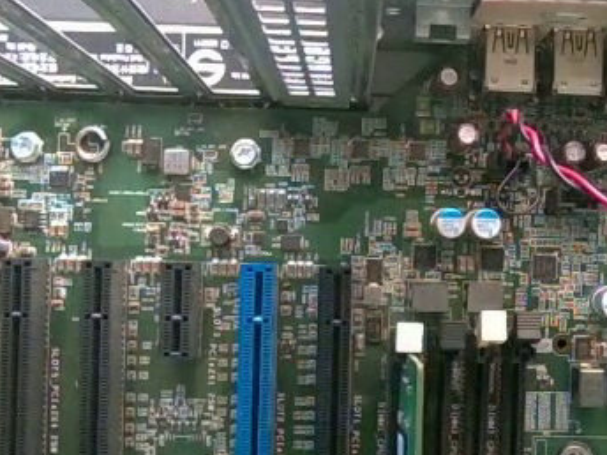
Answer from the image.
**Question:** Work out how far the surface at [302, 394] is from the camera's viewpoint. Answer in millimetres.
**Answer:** 192 millimetres.

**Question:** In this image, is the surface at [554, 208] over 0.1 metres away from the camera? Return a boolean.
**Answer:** true

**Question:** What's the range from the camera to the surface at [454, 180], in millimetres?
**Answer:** About 190 millimetres from the camera.

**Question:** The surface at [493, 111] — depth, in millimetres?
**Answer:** 189 millimetres from the camera.

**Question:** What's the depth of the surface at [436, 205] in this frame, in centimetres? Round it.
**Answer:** About 19 centimetres.

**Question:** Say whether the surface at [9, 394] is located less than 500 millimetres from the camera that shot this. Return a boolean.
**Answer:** true

